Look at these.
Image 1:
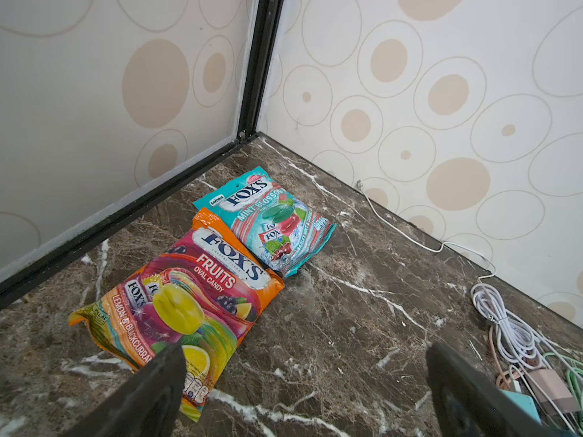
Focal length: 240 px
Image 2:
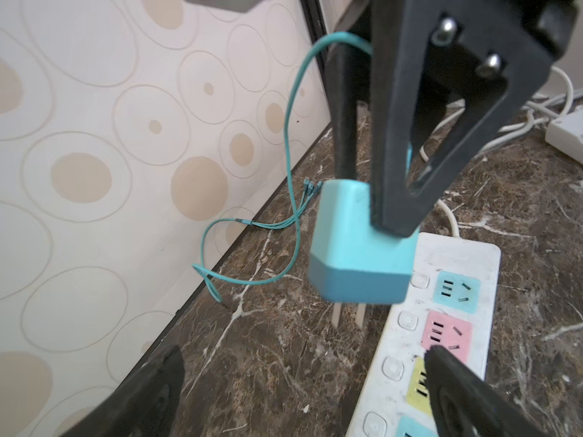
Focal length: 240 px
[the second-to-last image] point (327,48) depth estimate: 42.8 cm.
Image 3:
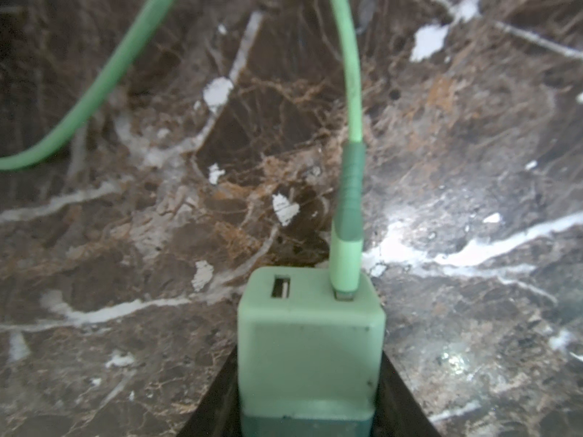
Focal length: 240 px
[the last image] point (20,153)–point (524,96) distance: 16.1 cm.
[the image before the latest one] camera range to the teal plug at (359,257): 9.3 cm.
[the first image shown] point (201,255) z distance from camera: 25.9 cm.
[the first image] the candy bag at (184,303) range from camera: 23.3 cm.
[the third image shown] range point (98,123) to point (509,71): 12.7 cm.
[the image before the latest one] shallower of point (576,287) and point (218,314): Point (576,287).
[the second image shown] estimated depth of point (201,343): 33.6 cm.
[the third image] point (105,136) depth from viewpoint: 8.2 cm.
